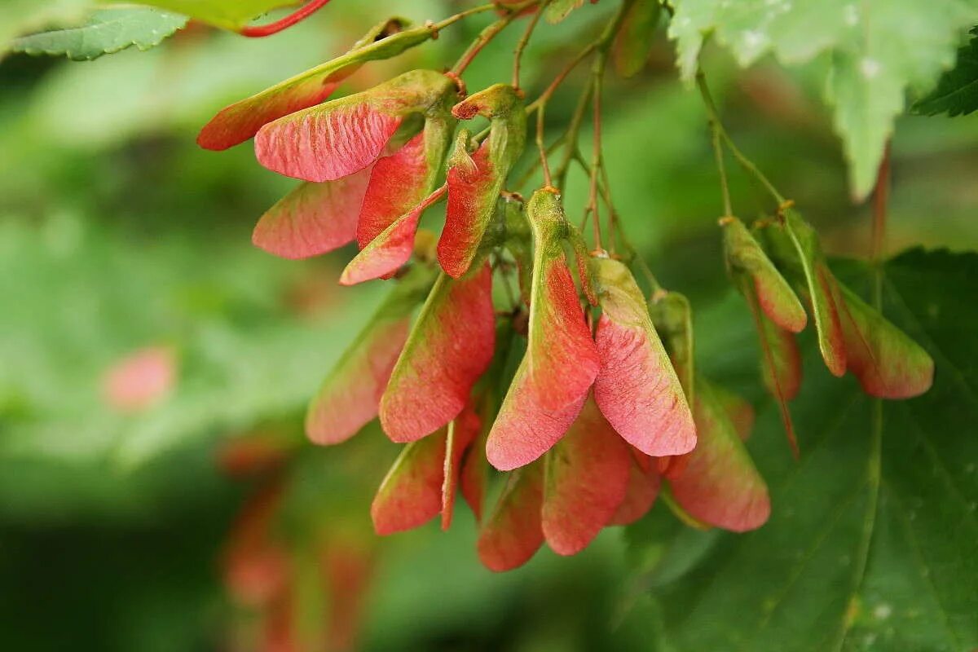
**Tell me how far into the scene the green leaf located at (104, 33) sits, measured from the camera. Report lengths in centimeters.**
Roughly 15.7 cm.

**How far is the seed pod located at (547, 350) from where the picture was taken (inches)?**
It's about 5.4 in away.

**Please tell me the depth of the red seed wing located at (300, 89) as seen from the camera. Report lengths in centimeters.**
Depth: 14.9 cm.

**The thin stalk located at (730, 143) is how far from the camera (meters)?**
The thin stalk located at (730, 143) sits about 0.160 m away.

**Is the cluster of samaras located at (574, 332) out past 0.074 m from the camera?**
Yes.

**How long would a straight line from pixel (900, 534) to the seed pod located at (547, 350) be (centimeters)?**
The distance is about 5.5 cm.

